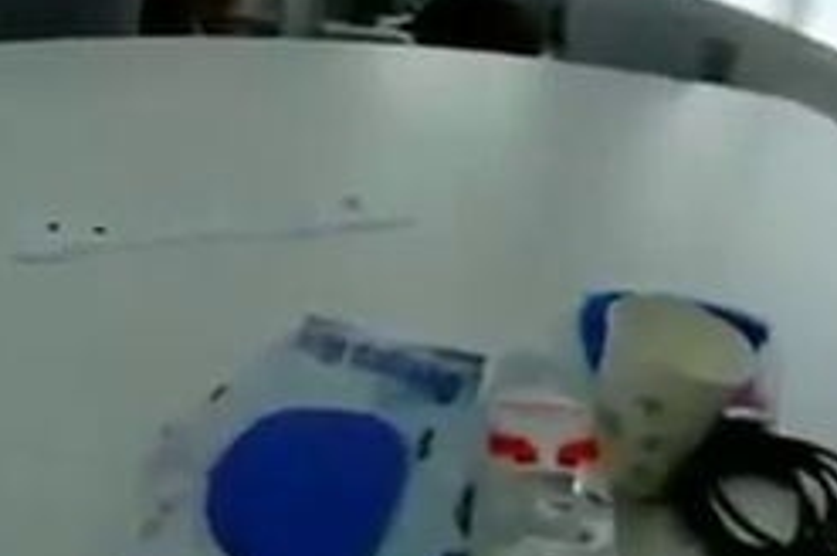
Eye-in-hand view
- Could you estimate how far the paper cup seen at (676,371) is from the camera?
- About 31.0 centimeters.
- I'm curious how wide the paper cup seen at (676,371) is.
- The paper cup seen at (676,371): about 6.3 centimeters.
